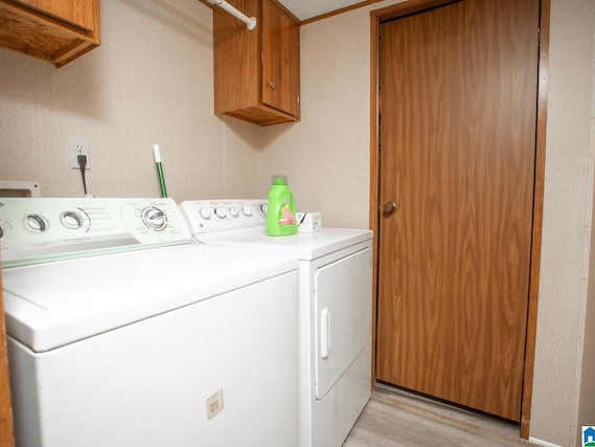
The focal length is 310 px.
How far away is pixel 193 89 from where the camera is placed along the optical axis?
174cm

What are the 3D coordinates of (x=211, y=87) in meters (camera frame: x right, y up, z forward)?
(-0.50, 0.80, 1.84)

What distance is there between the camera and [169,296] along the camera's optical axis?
67cm

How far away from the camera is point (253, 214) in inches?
68.9

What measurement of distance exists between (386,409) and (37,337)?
1.82 metres

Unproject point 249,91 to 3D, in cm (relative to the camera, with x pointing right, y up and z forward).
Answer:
(-27, 73, 173)

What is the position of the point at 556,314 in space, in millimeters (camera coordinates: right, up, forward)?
(1227, -431, 1466)

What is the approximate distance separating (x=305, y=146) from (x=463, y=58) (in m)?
1.01

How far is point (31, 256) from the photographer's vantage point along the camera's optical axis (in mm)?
912

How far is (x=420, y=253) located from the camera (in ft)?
5.94

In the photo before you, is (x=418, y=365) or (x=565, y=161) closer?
(x=565, y=161)

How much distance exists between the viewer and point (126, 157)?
1.44 m

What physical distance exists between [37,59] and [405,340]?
2197 millimetres

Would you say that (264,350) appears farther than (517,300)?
No

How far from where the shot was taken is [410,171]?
1820 millimetres

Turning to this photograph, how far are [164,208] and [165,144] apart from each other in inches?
17.4

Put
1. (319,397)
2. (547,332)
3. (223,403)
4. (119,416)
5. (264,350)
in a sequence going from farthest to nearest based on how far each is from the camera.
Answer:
(547,332), (319,397), (264,350), (223,403), (119,416)

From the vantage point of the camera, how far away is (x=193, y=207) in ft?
4.70

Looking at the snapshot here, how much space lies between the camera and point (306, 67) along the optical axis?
2078mm

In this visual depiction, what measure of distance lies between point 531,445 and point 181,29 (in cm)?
273

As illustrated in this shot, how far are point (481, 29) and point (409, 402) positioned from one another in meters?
2.08

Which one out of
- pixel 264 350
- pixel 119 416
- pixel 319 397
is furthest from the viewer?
pixel 319 397

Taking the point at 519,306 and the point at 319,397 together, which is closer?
the point at 319,397
